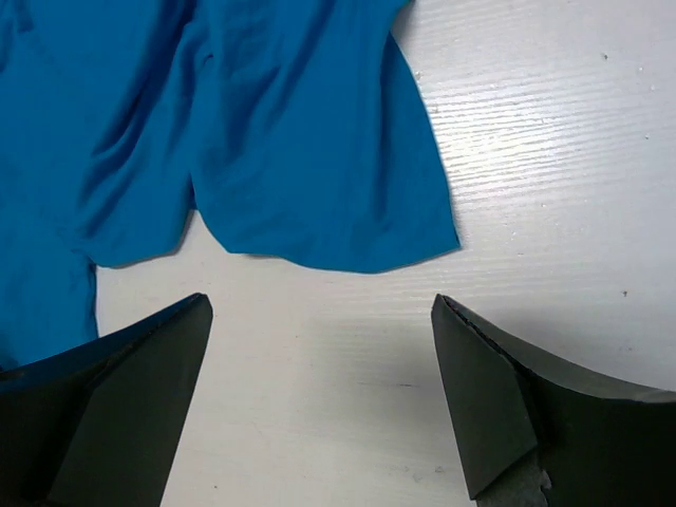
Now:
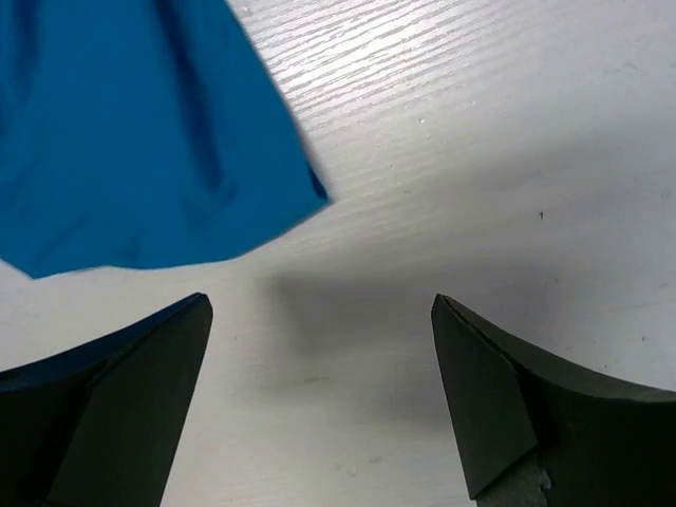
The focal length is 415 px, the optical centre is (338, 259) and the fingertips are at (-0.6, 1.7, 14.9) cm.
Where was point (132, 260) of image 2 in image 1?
[299, 257]
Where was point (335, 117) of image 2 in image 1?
[479, 190]
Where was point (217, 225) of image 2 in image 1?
[370, 246]
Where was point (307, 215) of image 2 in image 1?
[438, 254]
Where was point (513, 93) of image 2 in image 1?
[618, 200]
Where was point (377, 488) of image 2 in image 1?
[435, 498]
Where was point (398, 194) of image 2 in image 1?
[513, 254]
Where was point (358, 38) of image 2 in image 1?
[509, 141]
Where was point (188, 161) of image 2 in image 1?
[364, 197]
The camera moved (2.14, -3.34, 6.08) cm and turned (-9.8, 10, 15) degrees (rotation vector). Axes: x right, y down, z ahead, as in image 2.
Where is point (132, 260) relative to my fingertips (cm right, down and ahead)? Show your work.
Match in image 1: (299, 257)
Lens distortion: small
With the camera's turn undone = (299, 257) rotated by (9.8, -10, -15) degrees = (215, 205)
Disparity in x = 215 - 132 = 83 px
Pixels from centre = 215 - 338 = -123 px
Depth = (focal length · move right - pixels from centre · move ahead) / disparity = (415 · 2.14 - (-123) · 6.08) / 83 = (888.1 - (-747.84)) / 83 = 1635.94 / 83 = 19.7 cm
Right of the camera = (x - centre x) · depth / focal length = (132 - 338) · 19.7 / 415 = -9.8 cm
Down from the camera = (y - centre y) · depth / focal length = (260 - 259) · 19.7 / 415 = 0.0 cm
Offset = (right, down, depth) - fingertips = (-9.8, 0.0, 19.7) - (-0.6, 1.7, 14.9) = (-9.2, -1.7, 4.8) cm
Would closing now pinch that exact spot? no
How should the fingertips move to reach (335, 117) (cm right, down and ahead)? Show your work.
Match in image 1: (479, 190)
Lens distortion: small
With the camera's turn undone = (479, 190) rotated by (9.8, -10, -15) degrees = (376, 93)
Disparity in x = 376 - 335 = 41 px
Pixels from centre = 376 - 338 = 38 px
Depth = (focal length · move right - pixels from centre · move ahead) / disparity = (415 · 2.14 - 38 · 6.08) / 41 = (888.1 - 231.04) / 41 = 657.06 / 41 = 16.0 cm
Right of the camera = (x - centre x) · depth / focal length = (335 - 338) · 16.0 / 415 = -0.1 cm
Down from the camera = (y - centre y) · depth / focal length = (117 - 259) · 16.0 / 415 = -5.5 cm
Offset = (right, down, depth) - fingertips = (-0.1, -5.5, 16.0) - (-0.6, 1.7, 14.9) = (0.5, -7.2, 1.1) cm
Would closing now pinch that exact spot? no
